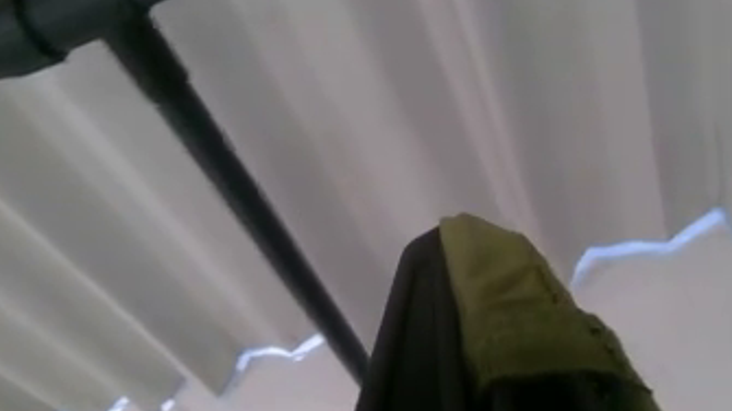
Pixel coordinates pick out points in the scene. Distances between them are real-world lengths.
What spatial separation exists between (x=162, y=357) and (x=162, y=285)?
8.70 inches

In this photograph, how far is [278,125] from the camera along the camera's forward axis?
116.7 centimetres

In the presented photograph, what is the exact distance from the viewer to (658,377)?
4.126 ft

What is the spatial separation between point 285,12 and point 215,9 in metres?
0.097

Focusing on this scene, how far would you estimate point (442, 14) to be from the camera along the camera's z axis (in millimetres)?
1051

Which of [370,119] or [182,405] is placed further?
[182,405]

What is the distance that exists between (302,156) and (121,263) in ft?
1.423

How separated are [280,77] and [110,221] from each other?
0.447 metres

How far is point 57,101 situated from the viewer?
3.534 ft

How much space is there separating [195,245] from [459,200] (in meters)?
0.507

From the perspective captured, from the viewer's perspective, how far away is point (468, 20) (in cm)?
104.2

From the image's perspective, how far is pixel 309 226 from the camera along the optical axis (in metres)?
1.305

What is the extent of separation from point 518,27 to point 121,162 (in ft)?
2.176

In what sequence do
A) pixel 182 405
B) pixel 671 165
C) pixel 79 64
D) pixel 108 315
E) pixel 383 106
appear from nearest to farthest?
pixel 79 64 → pixel 383 106 → pixel 671 165 → pixel 108 315 → pixel 182 405

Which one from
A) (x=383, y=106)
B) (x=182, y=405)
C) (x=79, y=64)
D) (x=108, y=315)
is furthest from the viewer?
(x=182, y=405)

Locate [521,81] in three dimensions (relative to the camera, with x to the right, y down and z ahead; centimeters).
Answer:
(25.0, -19.6, 114.1)

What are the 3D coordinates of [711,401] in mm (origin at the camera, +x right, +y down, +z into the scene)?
(610, 344, 1197)

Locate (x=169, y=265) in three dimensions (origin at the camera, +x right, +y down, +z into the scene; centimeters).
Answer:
(-39.0, 12.1, 142.3)

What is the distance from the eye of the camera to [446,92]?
1.161 metres

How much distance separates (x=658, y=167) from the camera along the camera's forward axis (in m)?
1.289

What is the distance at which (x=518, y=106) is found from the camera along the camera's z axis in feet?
3.823

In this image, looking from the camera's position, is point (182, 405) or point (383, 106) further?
point (182, 405)

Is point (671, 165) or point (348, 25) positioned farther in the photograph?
point (671, 165)
